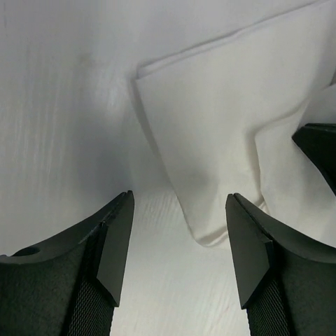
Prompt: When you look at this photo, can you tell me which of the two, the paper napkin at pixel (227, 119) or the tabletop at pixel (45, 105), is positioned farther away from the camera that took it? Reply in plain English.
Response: It's the paper napkin.

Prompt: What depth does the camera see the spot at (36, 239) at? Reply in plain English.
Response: I'd say 14.3 cm.

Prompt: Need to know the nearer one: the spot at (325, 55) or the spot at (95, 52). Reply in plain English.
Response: The nearer one is the spot at (95, 52).

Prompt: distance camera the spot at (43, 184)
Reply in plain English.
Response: It's roughly 13.6 cm from the lens.

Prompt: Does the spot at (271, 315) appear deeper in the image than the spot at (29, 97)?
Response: Nope.

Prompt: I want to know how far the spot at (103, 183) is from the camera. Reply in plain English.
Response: Maybe 14.6 cm.

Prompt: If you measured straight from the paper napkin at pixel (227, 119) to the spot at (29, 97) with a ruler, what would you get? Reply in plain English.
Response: approx 10.1 cm

